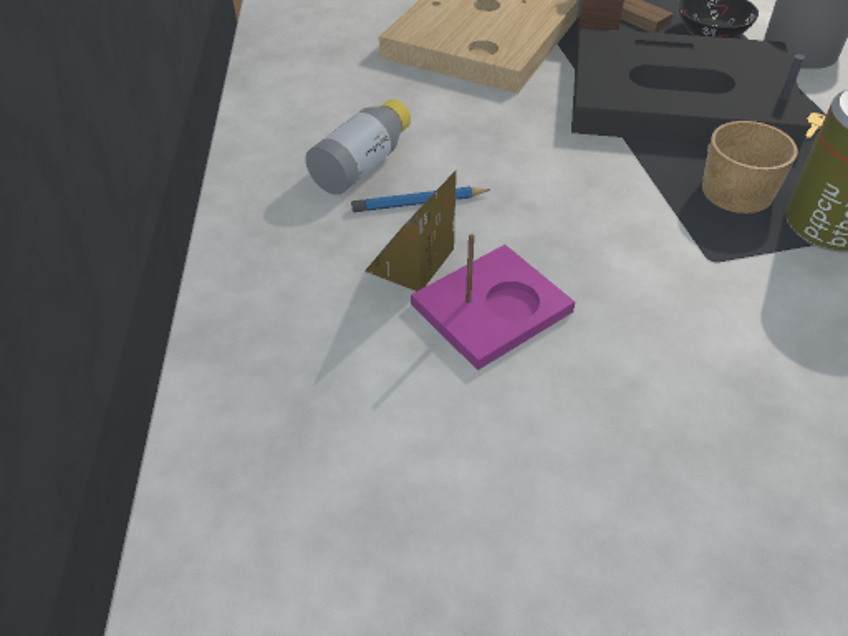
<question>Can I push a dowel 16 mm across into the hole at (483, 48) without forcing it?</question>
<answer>Yes</answer>
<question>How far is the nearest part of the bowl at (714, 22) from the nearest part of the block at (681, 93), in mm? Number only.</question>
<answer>20</answer>
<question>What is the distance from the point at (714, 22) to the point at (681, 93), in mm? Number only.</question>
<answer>201</answer>
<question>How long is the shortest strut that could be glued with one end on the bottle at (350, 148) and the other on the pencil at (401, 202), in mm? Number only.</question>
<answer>12</answer>
